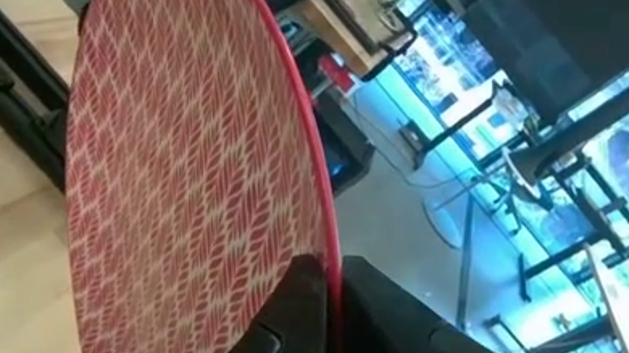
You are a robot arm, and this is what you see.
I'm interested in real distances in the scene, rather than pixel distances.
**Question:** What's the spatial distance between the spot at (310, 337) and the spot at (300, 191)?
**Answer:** It comes to 0.05 metres.

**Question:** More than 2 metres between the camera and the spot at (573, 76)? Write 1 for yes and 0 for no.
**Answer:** 1

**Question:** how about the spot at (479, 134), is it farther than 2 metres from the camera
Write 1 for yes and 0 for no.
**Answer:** 1

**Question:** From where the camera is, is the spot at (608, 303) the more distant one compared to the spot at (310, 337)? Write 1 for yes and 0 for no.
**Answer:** 1

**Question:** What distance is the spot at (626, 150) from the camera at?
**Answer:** It's about 3.97 metres away.

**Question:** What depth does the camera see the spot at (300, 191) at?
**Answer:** Approximately 0.12 metres.

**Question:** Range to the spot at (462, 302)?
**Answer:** It's about 3.15 metres away.

